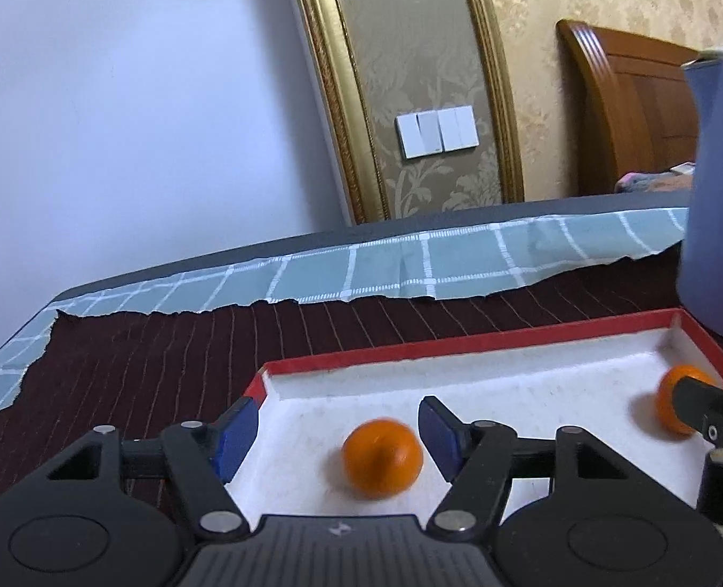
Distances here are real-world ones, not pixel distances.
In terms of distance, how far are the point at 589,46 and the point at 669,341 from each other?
2.934 ft

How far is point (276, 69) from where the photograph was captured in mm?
737

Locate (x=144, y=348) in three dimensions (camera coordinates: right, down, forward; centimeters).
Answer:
(-23.9, 6.0, 39.3)

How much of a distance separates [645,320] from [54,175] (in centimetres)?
107.6

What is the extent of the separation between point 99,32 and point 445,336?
940 mm

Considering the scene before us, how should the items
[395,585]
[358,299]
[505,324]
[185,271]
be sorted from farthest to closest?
[185,271]
[358,299]
[505,324]
[395,585]

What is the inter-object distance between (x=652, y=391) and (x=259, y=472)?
0.868 ft

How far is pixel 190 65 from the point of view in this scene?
27.35 inches

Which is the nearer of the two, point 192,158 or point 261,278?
point 261,278

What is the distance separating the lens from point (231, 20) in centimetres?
66.9

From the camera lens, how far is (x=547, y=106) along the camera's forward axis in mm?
855

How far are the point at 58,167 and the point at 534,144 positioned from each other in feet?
3.78

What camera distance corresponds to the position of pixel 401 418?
0.813 feet

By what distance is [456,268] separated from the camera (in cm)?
42.6

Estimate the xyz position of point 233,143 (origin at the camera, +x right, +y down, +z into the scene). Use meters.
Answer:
(-0.270, -0.325, 0.788)

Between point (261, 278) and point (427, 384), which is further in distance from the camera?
point (261, 278)

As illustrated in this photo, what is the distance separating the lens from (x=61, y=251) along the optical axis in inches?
30.59

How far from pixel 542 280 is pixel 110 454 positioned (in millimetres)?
357

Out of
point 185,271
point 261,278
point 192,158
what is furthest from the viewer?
point 192,158

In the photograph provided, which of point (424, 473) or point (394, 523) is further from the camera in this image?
point (424, 473)

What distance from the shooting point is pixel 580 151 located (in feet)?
2.99

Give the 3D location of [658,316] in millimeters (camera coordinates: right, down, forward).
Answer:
(218, 14, 233)

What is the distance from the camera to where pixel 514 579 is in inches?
1.71
